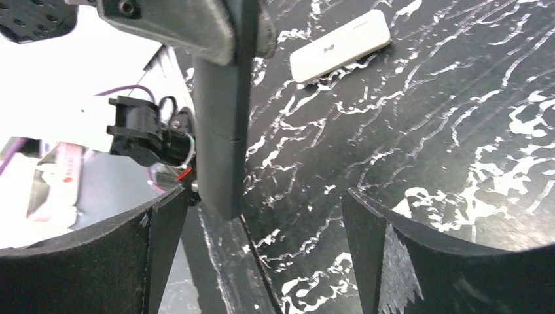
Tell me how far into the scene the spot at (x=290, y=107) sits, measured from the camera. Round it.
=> 41cm
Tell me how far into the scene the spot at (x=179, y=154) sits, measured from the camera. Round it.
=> 47cm
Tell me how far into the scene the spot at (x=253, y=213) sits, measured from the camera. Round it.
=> 40cm
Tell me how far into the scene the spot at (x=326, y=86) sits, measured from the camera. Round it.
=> 39cm
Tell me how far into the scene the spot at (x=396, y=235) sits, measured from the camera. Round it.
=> 8cm
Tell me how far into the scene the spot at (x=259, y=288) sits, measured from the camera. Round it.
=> 37cm
